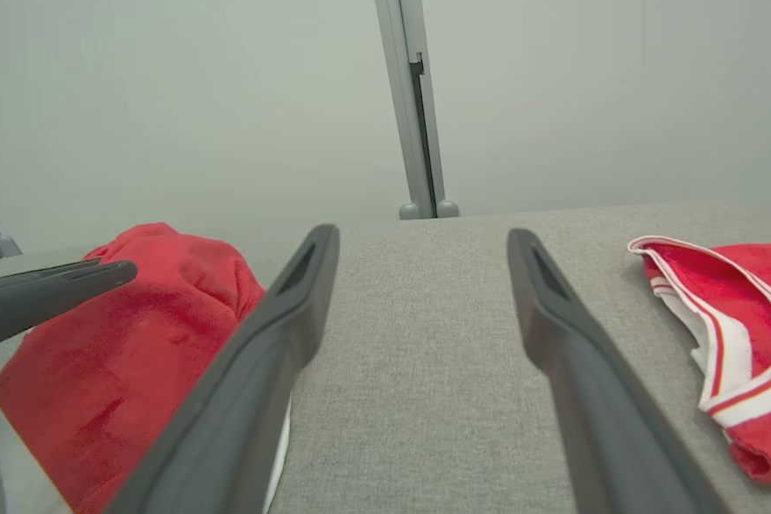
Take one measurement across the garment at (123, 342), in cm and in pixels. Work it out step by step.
True size: about 18.5 cm
Opposite edges: (6, 502), (201, 237)
Apparent size = sqrt((201 - 6)^2 + (502 - 237)^2) = 329 px
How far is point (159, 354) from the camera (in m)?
0.22
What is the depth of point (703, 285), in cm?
29.9
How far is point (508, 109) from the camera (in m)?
0.68
